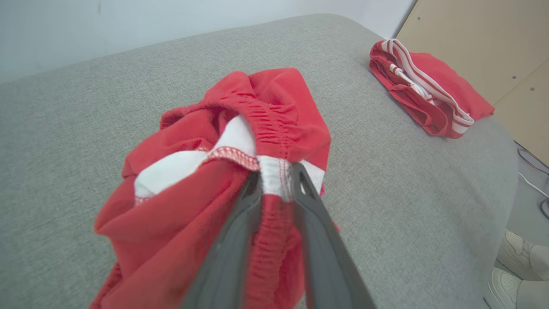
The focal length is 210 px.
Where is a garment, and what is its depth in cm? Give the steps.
Position in the image: (435, 95)
Edge pixels: (381, 41), (468, 128)
Size in pixels = sqrt((468 - 381)^2 + (128 - 41)^2) = 123 px
Actual size: about 16.1 cm
Distance from the camera = focal length * actual size / size in pixels = 210 * 16.1 / 123 = 27.5 cm
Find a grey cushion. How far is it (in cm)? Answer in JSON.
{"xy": [418, 200], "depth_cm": 20.6}
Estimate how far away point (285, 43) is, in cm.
31.7
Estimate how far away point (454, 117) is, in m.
0.253
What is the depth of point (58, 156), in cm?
15.0
